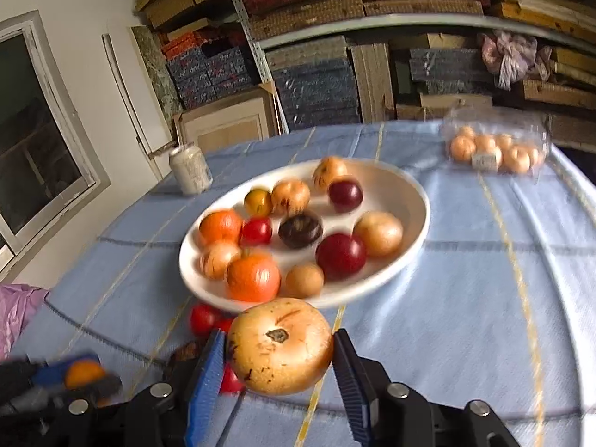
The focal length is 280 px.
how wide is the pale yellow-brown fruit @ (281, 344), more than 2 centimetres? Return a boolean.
True
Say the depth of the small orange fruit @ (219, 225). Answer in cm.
28.8 centimetres.
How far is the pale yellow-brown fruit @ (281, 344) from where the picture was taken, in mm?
108 millimetres.
